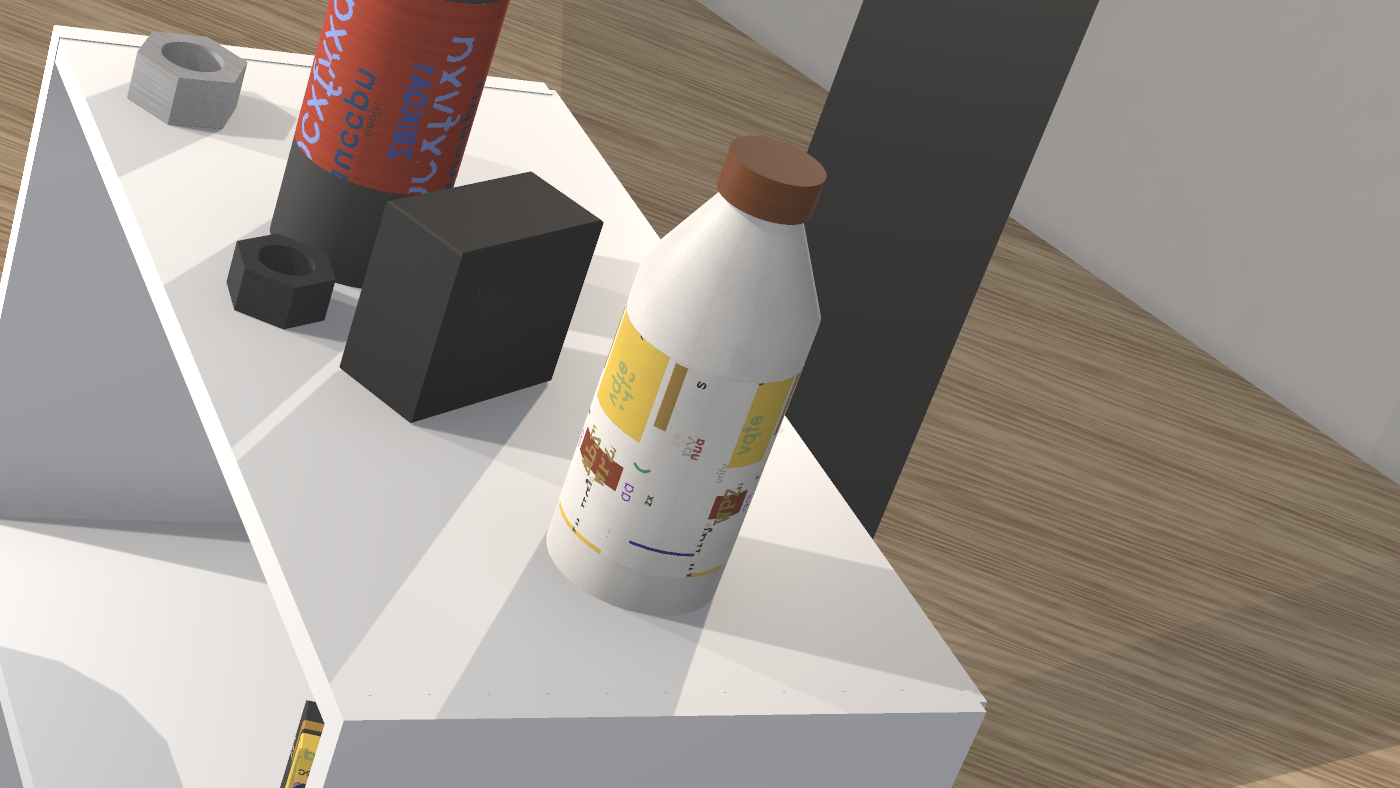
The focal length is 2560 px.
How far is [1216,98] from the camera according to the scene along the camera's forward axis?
13.255 feet

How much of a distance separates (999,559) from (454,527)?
2595 millimetres

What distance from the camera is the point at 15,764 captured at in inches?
48.03

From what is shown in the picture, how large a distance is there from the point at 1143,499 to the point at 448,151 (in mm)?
2822

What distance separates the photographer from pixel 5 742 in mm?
1210

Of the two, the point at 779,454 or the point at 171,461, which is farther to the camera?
the point at 171,461

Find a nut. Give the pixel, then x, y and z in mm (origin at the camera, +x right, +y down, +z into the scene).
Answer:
[280,281], at (-143, -38, 872)

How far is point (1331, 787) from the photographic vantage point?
3136 mm

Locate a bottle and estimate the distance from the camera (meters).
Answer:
(694, 390), 0.761 meters

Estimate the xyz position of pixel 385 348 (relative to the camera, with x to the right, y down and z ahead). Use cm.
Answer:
(-10.5, -1.5, 85.2)

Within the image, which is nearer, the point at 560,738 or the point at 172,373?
the point at 560,738

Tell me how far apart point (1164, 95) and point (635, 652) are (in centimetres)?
345.4

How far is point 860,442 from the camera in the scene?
2299 millimetres

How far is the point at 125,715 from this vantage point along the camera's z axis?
1049mm

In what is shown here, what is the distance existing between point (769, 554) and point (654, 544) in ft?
0.251

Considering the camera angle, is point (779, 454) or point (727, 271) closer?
point (727, 271)

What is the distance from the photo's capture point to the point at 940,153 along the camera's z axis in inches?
85.20

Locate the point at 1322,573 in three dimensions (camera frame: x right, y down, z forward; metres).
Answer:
(0.875, 0.252, 3.604)

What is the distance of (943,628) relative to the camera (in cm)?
316.7
